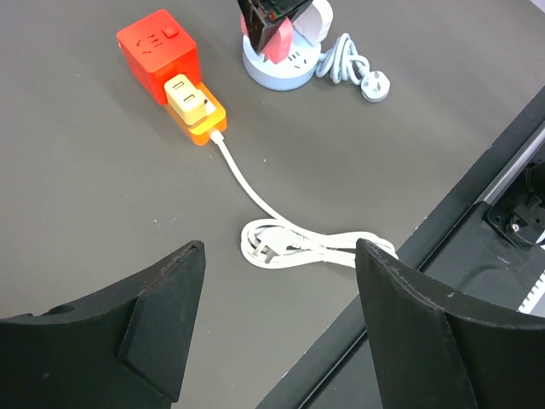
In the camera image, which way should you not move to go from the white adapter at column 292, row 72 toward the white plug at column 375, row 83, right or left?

Left

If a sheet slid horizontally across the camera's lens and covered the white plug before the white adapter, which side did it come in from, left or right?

Right

